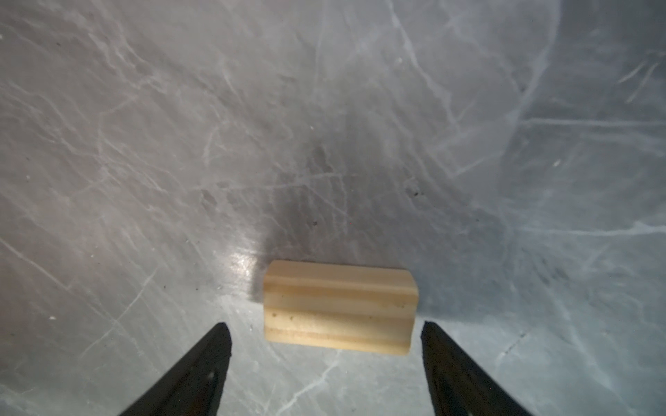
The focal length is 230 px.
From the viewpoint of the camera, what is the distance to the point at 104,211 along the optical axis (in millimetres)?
105

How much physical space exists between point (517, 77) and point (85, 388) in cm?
25.3

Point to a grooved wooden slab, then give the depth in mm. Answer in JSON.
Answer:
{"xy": [339, 305], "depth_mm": 92}

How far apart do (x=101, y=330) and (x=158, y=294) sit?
42 millimetres

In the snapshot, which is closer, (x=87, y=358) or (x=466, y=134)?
(x=466, y=134)

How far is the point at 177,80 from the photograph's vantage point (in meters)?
0.090

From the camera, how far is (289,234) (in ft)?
0.333

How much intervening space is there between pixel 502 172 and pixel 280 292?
0.096 metres

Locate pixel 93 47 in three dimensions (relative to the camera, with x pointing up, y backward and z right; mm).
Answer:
(55, -89, -89)

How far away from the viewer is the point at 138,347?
0.123 m

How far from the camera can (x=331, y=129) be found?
90 millimetres

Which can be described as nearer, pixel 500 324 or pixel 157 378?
pixel 500 324

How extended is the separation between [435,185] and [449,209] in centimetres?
1.1

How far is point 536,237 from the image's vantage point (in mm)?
94

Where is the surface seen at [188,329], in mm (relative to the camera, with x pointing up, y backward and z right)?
(-60, -118, -69)

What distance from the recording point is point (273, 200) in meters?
0.099

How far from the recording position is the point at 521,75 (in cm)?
8.1
